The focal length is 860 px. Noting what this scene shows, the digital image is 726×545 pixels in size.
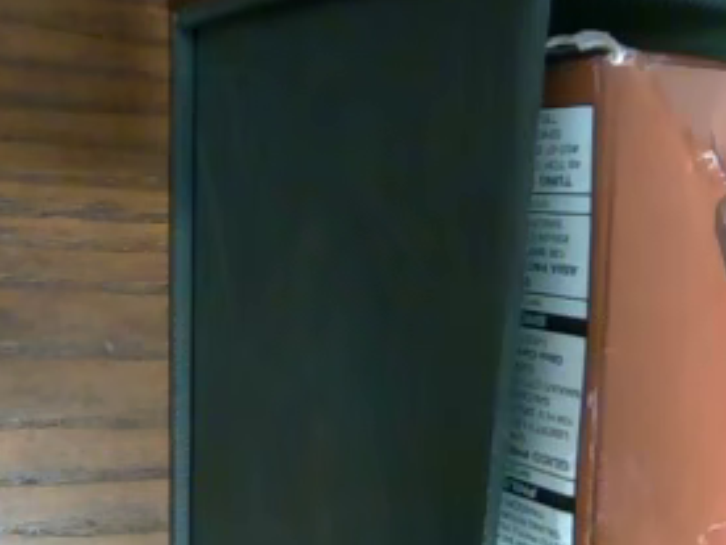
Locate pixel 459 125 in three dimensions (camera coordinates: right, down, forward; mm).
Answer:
(9, -14, 83)

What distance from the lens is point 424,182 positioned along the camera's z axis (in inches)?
3.45

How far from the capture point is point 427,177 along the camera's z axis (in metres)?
0.087

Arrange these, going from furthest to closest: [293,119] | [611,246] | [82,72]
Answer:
[82,72] → [293,119] → [611,246]

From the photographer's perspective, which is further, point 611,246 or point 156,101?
point 156,101

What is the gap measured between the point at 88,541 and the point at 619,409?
0.346ft

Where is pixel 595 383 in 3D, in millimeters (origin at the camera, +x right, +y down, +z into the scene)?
(20, 10, 77)

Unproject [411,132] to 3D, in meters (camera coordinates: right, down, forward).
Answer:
(0.005, -0.014, 0.089)

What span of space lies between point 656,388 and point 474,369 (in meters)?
0.016

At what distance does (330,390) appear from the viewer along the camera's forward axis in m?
0.106

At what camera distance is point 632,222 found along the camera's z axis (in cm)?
7.8

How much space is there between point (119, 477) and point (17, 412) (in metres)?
0.023

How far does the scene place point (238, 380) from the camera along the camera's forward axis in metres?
0.130

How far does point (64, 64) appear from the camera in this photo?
0.132 m

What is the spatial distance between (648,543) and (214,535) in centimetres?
8.4

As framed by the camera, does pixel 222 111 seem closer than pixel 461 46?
No

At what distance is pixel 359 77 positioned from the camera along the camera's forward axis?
9.7 cm

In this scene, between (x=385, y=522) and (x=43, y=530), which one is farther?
(x=43, y=530)

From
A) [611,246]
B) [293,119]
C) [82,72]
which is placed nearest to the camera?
[611,246]

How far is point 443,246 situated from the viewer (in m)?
0.086

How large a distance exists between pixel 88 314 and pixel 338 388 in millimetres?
56

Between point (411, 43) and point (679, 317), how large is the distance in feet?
0.121

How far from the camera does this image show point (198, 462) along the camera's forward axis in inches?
5.84
